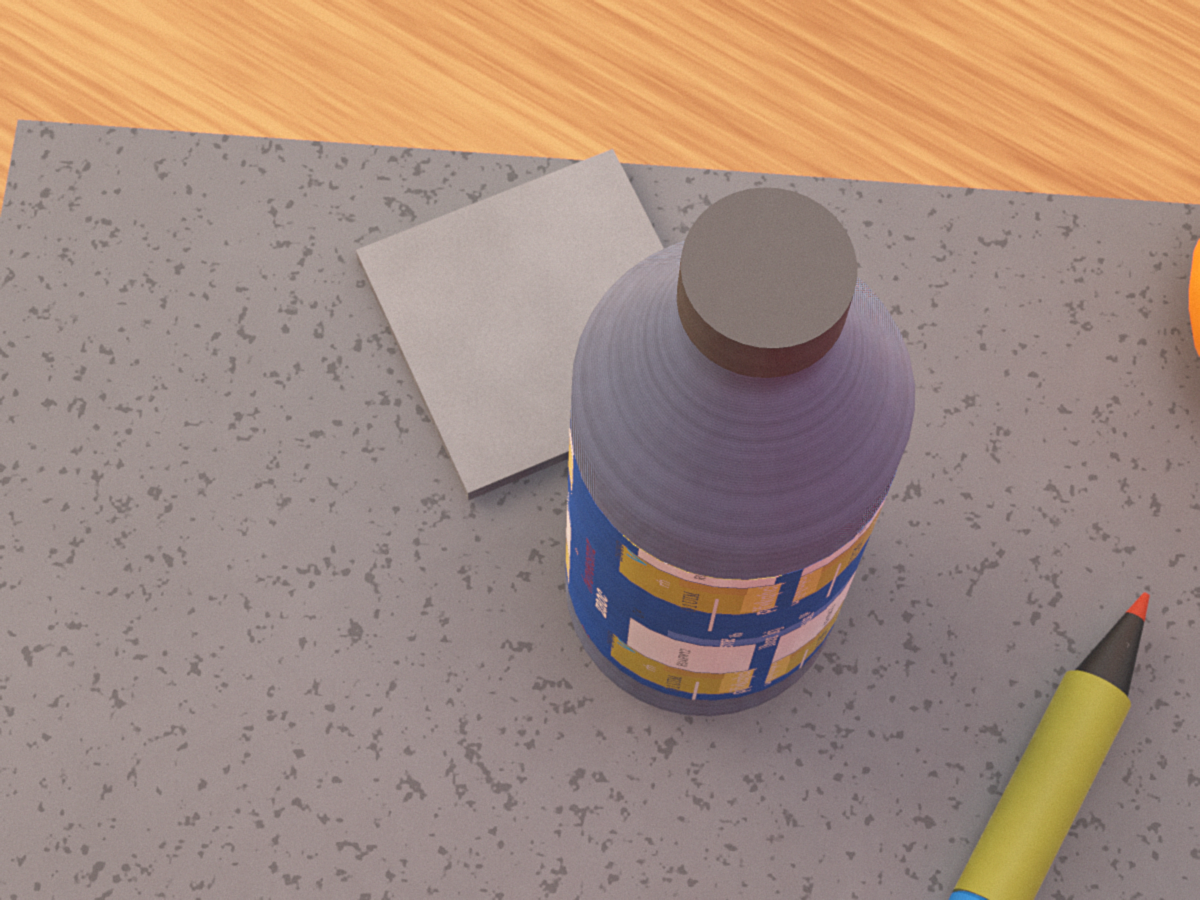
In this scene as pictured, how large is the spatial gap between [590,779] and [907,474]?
0.356 ft

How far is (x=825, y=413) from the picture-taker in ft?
1.370

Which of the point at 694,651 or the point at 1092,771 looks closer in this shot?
the point at 694,651

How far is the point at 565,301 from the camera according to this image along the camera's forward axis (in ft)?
1.901

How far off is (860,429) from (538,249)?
0.176 meters

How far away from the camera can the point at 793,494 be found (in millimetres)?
426

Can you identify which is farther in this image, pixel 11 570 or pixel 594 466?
pixel 11 570

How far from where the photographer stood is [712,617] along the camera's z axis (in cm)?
47.3

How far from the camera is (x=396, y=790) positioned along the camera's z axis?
1.772 feet

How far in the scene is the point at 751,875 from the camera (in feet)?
1.756

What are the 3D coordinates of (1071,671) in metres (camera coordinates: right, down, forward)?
(0.109, 0.051, 0.542)

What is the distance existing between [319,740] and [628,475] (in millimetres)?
146

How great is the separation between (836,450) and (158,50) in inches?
10.42

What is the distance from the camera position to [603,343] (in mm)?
437

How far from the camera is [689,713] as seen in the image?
1.793 ft

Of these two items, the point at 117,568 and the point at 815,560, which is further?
the point at 117,568

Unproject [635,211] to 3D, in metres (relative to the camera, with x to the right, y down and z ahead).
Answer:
(0.009, -0.060, 0.589)
